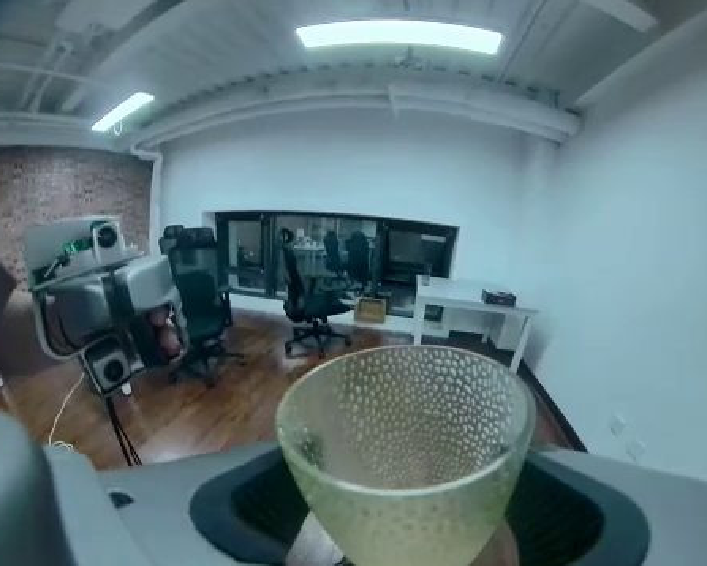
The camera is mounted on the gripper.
the surface at (402, 206) camera depth	8.3ft.
deeper of the surface at (506, 329) and the surface at (244, 233)	The surface at (244, 233).
range offset the surface at (445, 220) behind the surface at (234, 354)	1.4ft.
